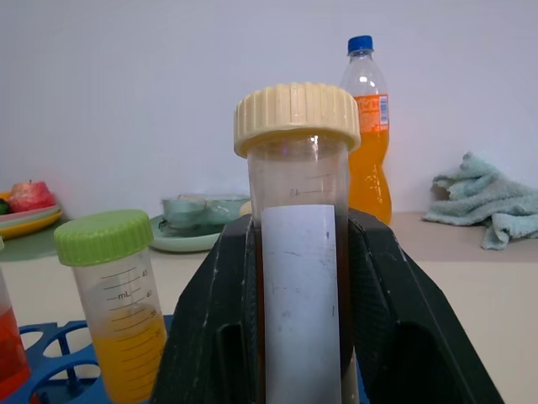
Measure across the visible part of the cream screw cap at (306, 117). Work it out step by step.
Physical span ≈ 3.1 cm
Edges: (234, 122), (357, 114)
Span in pixels = √((357 − 234)² + (122 − 114)²) = 123 px
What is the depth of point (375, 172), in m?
0.43
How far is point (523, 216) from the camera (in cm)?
37.8
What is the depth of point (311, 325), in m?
0.07
